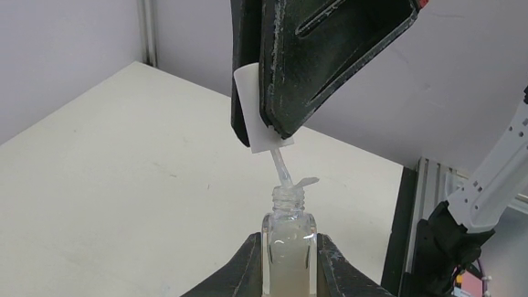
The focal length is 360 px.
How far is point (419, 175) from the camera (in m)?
0.808
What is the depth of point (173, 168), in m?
0.668
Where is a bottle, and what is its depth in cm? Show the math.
Position in the image: (289, 229)
Edges: (263, 246), (316, 247)
Size in pixels = √((316 - 263)² + (247 - 246)²) = 53 px
Actual size ≈ 1.9 cm
Depth = focal length · actual size / size in pixels = 360 · 1.9 / 53 = 12.9 cm
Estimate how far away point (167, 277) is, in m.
0.527
